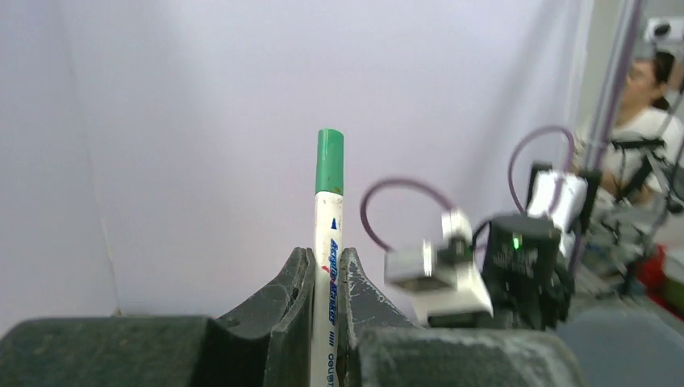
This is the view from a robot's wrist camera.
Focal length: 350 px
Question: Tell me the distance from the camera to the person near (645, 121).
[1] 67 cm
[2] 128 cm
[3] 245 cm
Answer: 2

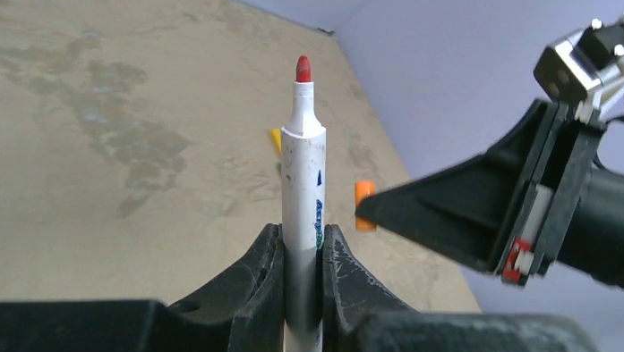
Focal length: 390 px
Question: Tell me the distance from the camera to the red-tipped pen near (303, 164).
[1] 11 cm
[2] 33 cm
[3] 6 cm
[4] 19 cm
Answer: 1

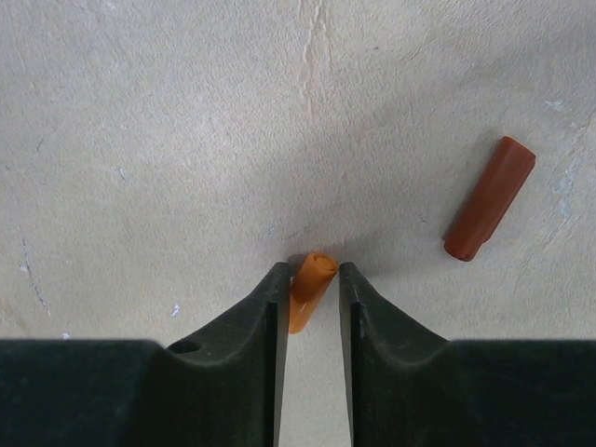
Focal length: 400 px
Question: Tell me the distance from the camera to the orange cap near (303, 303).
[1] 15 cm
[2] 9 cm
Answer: 1

